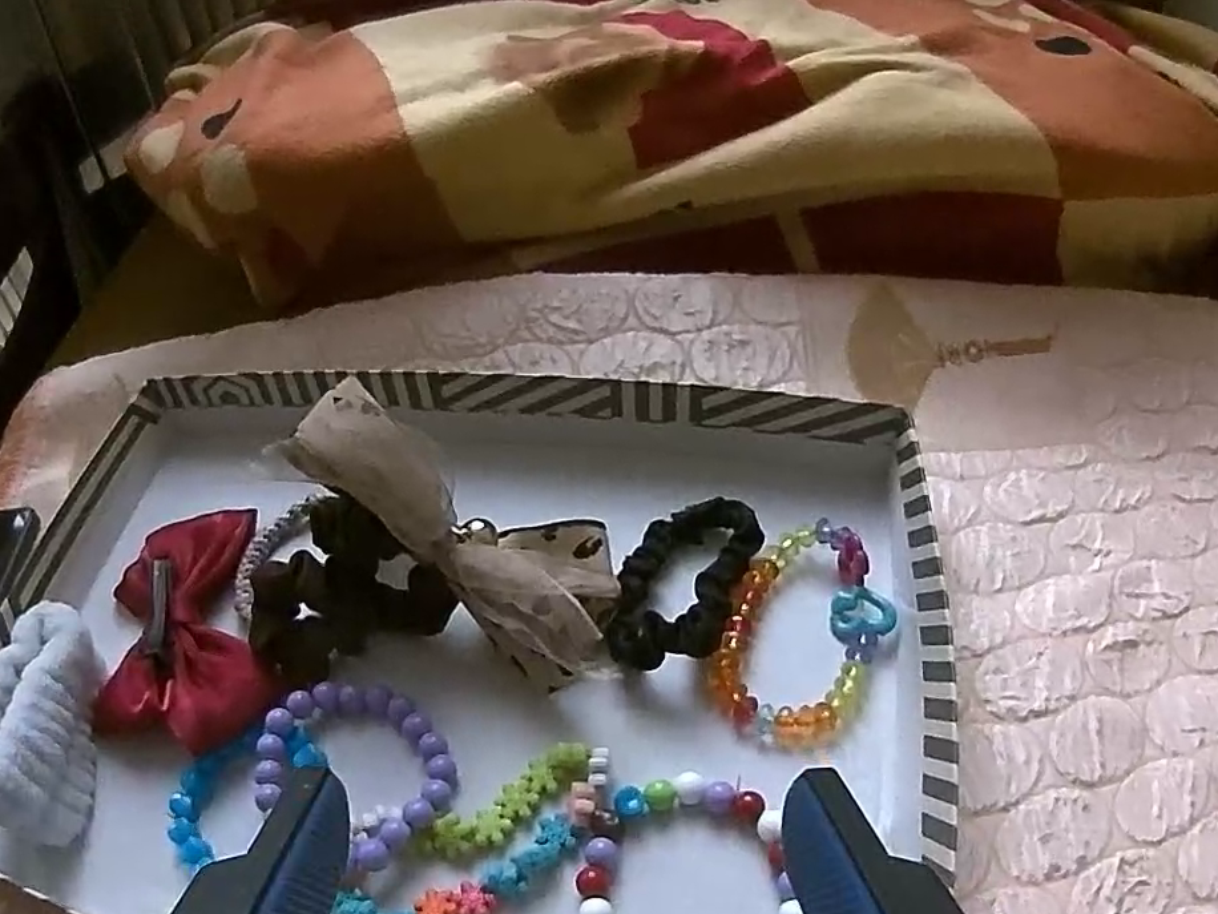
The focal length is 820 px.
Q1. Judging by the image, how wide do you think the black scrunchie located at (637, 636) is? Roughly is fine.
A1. Close to 4 centimetres.

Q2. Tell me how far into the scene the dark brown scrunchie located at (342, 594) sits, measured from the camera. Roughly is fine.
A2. I'd say 26 centimetres.

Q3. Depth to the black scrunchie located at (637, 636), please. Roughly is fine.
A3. I'd estimate 25 centimetres.

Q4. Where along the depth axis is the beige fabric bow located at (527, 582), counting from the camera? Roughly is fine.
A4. 24 centimetres from the camera.

